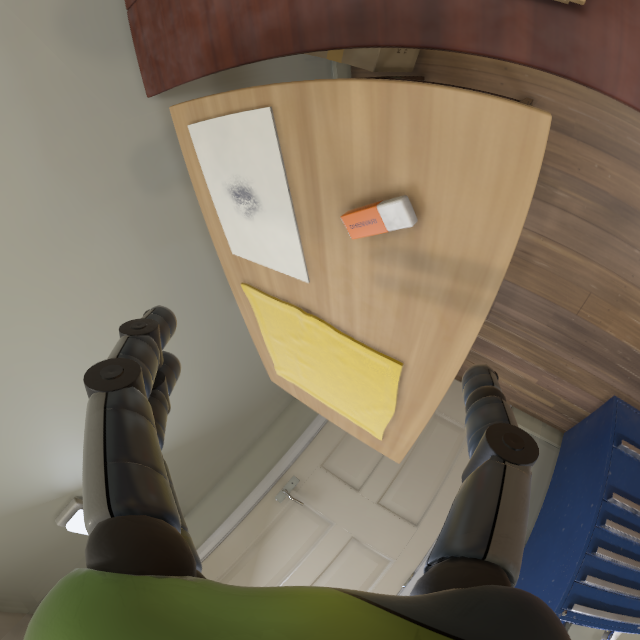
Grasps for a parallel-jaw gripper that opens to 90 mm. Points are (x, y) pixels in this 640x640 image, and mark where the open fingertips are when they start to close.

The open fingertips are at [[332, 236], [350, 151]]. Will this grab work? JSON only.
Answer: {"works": false, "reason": "slips"}

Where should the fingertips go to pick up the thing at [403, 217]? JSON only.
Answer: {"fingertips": [[367, 190], [390, 240]]}

